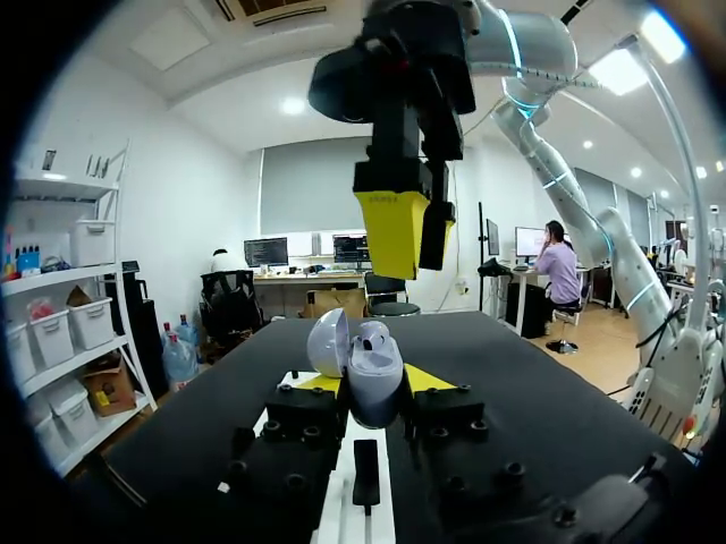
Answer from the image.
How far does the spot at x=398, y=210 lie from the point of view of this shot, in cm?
About 9.9 cm
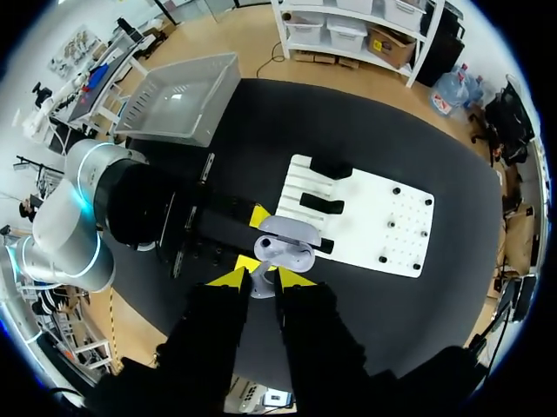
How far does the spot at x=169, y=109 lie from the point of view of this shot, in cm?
About 42.5 cm
